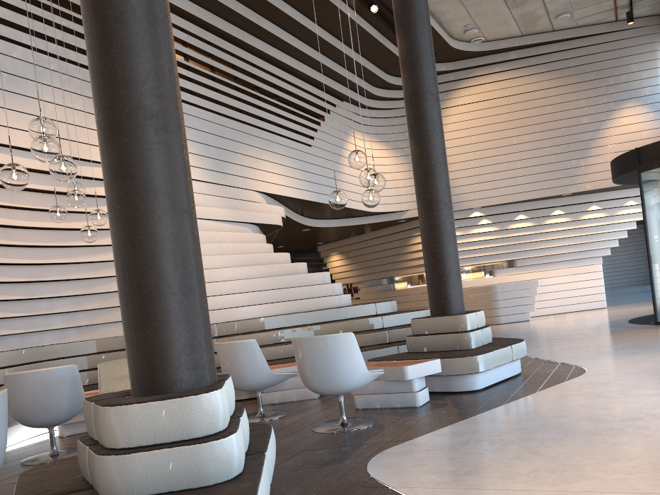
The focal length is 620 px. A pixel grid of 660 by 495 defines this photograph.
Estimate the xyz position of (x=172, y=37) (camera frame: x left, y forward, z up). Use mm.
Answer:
(695, 2864, 917)

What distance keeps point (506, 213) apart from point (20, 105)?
36.3 ft

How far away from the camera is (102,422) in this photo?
2.42 meters

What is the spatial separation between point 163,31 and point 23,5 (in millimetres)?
4760

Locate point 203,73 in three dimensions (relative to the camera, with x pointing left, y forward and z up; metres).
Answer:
(1.83, 9.34, 2.50)

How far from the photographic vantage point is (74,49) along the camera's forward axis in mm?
7235

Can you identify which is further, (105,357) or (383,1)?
(383,1)

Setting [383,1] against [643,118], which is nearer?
[383,1]

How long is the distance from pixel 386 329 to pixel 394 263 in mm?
8443

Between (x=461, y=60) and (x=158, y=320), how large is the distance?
13.0 meters

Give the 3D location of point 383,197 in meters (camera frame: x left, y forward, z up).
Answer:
(-1.24, 14.51, 1.13)

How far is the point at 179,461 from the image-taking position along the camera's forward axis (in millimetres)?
2319

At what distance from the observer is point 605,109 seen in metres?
13.8

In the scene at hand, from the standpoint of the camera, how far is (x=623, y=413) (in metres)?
4.14

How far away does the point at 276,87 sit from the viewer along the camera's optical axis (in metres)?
11.2

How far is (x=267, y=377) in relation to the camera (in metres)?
5.59

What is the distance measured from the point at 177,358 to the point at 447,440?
2.16 m

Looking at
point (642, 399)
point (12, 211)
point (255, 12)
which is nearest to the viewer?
point (642, 399)

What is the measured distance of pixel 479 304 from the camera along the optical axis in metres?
14.4

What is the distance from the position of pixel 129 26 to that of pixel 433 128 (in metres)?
4.44

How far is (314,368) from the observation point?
15.5ft

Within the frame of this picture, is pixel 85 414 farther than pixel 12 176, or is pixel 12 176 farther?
pixel 12 176

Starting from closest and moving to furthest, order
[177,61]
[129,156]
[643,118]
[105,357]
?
[129,156], [105,357], [177,61], [643,118]
